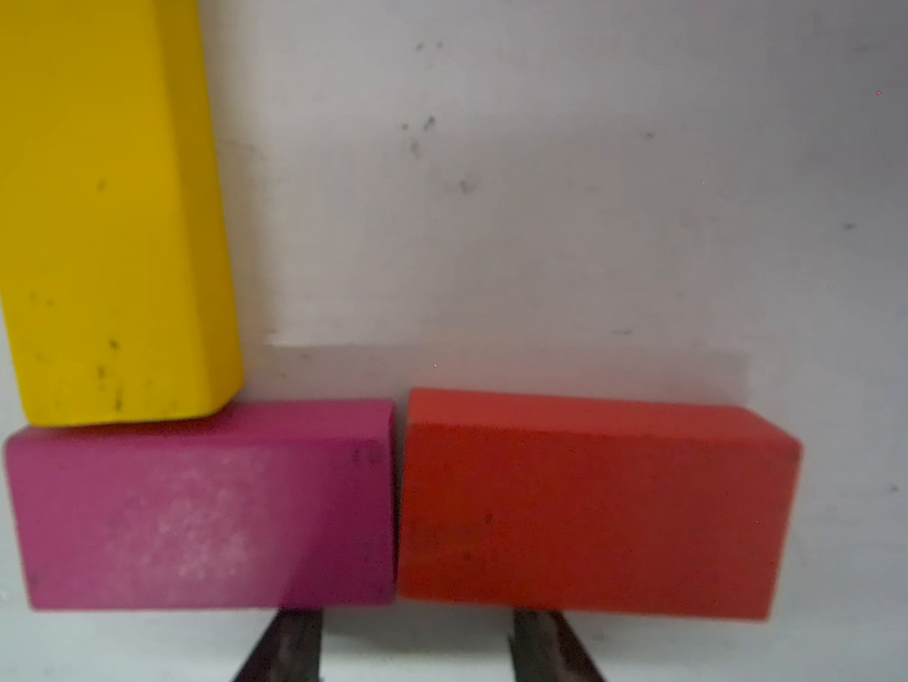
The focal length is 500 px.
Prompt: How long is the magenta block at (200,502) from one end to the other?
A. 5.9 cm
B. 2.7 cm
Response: A.

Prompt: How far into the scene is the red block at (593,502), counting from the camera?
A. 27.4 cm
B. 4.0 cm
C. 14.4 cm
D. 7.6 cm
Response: D.

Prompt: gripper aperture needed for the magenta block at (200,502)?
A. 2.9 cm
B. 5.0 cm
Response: A.

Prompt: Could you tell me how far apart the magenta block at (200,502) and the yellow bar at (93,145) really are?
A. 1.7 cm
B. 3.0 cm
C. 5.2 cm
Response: C.

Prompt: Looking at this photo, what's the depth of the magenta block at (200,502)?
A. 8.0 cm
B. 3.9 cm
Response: A.

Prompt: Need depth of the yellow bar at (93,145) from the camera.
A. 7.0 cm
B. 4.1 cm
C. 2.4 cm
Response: A.

